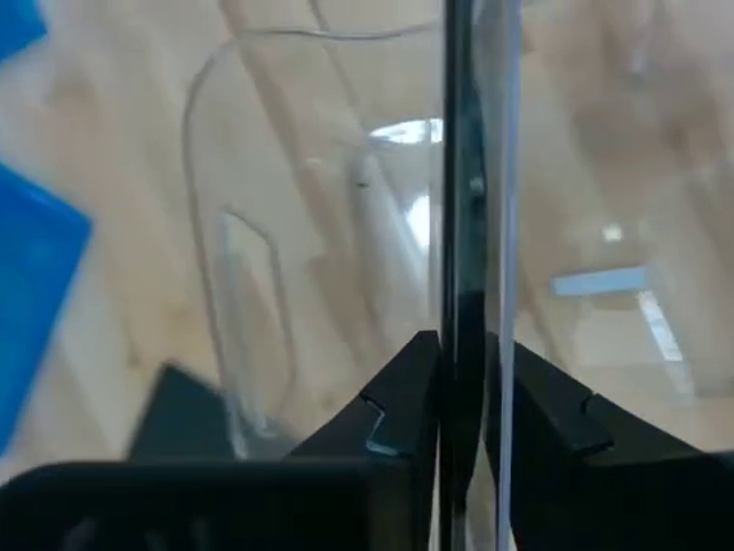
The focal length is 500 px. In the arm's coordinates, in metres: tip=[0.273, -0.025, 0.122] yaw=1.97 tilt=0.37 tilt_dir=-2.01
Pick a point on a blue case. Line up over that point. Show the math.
Blue case: pixel (12, 236)
Going straight down, the gripper lands at: (518, 291)
Gap right in the picture: about -0.300 m
Gap up in the picture: about 0.027 m
Picture right, in the arm's axes = (cos(yaw), sin(yaw)) = (cos(1.97), sin(1.97)) = (-0.389, 0.921)
Picture up, in the arm's axes = (-sin(yaw), cos(yaw)) = (-0.921, -0.389)
Move = gap right * picture right + gap up * picture up = -0.300 * (-0.389, 0.921) + 0.027 * (-0.921, -0.389) = (0.092, -0.287) m
Goal = tip + move = (0.273, -0.025) + (0.092, -0.287) = (0.365, -0.312) m
Length of the move = sqrt(0.092^2 + (-0.287)^2) = 0.301 m
Already lined up (within 0.02 m)? 0.301 >= 0.02, so no
